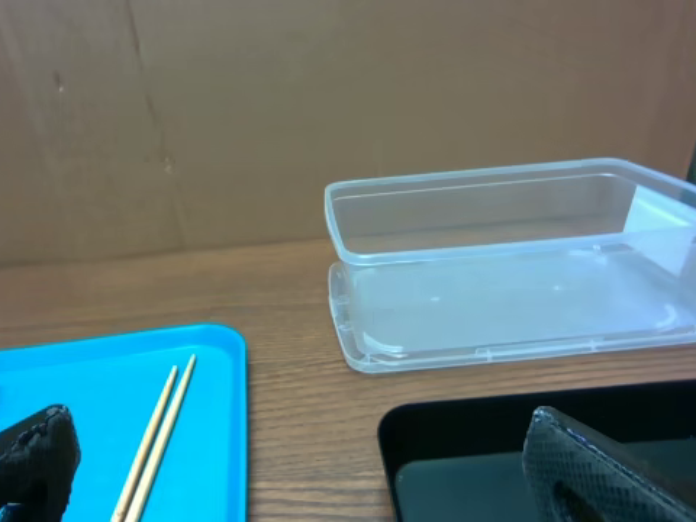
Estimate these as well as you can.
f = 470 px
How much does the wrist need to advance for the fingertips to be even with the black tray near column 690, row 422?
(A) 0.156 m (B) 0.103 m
(A) 0.156 m
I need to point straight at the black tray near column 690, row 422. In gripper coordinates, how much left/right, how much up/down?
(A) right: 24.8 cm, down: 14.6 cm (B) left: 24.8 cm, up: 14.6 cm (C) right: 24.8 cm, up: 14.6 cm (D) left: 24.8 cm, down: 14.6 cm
(A) right: 24.8 cm, down: 14.6 cm
